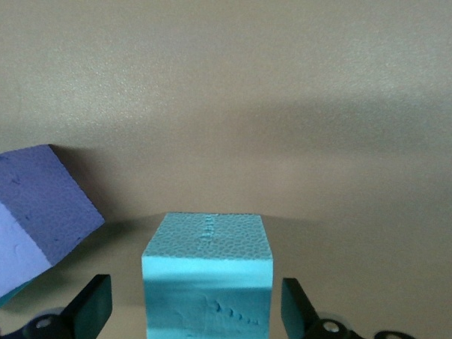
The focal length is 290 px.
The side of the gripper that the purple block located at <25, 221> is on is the left.
